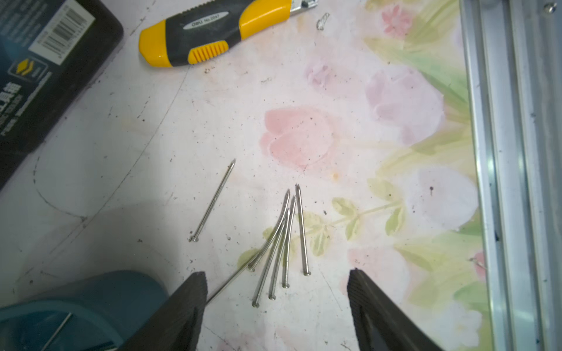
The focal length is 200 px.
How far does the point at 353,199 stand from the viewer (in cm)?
18.2

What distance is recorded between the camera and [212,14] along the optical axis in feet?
0.520

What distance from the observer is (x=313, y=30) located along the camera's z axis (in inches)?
7.21

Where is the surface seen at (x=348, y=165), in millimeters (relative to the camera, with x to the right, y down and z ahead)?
(66, -4, 182)

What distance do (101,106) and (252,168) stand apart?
143 millimetres

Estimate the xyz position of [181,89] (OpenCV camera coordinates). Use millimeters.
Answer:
(-86, -69, 177)

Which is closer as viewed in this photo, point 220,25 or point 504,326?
point 220,25

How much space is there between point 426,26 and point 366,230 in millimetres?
190

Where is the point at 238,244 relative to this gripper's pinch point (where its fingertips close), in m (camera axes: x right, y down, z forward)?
(-0.035, 0.011, 0.081)

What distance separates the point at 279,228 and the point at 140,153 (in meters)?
0.138

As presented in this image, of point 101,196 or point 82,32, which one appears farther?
point 101,196

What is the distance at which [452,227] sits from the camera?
185mm

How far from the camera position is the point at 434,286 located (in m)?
0.183

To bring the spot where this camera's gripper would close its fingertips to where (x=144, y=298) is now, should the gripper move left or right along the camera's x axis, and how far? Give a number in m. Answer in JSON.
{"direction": "left", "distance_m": 0.096}

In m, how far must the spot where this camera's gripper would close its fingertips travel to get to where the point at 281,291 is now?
0.096

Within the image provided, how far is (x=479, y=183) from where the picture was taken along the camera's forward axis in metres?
0.186

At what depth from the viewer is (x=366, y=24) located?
18.5 cm

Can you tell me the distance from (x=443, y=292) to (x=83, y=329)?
0.318 meters

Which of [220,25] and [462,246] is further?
[462,246]

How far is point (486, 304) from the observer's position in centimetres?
18.4

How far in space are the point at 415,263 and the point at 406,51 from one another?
0.187 meters

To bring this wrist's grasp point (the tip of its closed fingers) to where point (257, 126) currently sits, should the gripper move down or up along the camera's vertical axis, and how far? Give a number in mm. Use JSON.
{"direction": "up", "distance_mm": 88}

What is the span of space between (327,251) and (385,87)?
153mm

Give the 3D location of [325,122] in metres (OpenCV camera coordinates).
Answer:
(0.044, -0.042, 0.182)

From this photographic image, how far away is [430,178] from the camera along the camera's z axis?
185 millimetres
